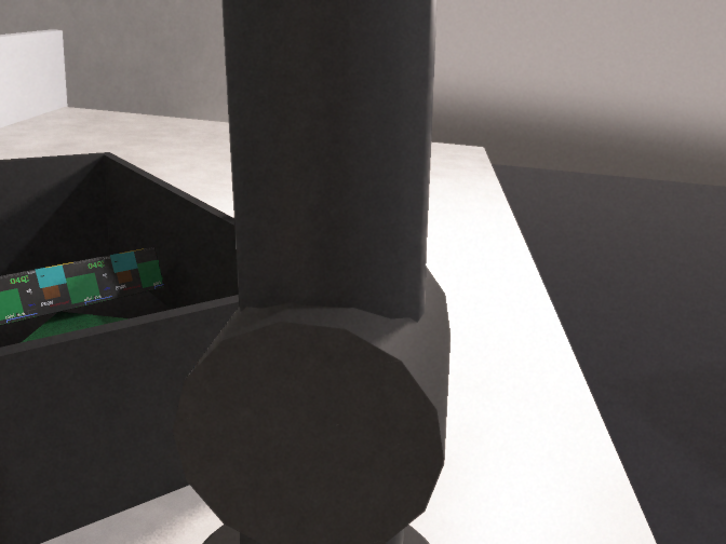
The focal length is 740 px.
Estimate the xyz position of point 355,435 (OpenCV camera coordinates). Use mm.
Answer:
(-2, 59, 266)

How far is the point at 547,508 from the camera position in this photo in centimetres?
47.4

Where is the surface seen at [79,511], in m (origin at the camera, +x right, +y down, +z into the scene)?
(-0.161, 0.136, 0.428)

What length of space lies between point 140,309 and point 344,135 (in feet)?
1.67

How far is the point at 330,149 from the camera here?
24.8cm

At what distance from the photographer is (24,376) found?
381mm

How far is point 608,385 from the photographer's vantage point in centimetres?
210.8

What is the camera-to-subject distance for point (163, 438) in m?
0.45

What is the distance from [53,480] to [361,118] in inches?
11.36

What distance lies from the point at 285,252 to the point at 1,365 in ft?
0.63

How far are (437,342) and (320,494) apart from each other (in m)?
0.08

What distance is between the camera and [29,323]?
0.66m

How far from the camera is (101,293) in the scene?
2.014ft

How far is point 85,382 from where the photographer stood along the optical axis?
40.4 centimetres

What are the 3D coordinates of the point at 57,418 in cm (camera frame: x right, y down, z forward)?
(-16.2, 7.8, 40.1)

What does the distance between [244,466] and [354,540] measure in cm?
5.1

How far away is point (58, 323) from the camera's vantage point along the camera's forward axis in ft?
1.98
